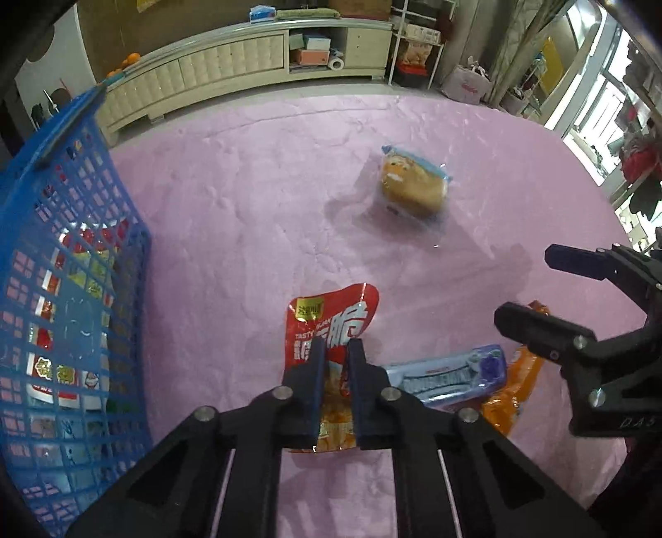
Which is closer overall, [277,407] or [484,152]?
[277,407]

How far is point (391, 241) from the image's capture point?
17.2cm

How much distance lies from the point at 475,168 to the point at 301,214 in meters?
0.192

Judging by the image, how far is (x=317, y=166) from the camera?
0.659ft

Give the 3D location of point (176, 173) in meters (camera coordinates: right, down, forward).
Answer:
(-0.151, -0.100, 0.194)

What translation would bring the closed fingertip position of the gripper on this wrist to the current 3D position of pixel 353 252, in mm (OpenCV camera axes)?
(13, -51, 36)

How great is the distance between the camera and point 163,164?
7.86 inches

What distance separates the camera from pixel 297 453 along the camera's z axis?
112mm

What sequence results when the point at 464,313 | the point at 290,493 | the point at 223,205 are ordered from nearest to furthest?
the point at 290,493, the point at 464,313, the point at 223,205

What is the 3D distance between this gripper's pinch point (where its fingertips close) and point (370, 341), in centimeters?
2.4

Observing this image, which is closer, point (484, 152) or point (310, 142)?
point (310, 142)

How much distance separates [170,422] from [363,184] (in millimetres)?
220

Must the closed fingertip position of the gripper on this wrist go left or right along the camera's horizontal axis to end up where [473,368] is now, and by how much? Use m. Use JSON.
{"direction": "right", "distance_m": 0.077}

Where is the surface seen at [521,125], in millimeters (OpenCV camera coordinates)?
(348, -283, 311)

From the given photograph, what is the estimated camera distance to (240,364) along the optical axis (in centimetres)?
13.1

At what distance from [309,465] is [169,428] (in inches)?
3.40

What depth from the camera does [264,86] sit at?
1086 mm

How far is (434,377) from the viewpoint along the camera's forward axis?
11.7 cm

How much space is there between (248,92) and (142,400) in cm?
148.4

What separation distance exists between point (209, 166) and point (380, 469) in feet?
0.878

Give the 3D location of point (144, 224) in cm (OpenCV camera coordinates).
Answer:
(-15.2, -4.2, 15.8)

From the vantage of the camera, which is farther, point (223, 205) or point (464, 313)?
point (223, 205)

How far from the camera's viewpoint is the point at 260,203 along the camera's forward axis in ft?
0.591

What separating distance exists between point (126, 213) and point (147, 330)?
3.26 inches

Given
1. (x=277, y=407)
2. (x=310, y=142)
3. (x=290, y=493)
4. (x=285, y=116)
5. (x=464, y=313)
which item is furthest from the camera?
(x=285, y=116)

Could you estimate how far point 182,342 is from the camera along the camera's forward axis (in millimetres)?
133

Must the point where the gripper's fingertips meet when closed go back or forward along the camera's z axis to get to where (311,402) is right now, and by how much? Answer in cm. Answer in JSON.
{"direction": "back", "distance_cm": 5.4}
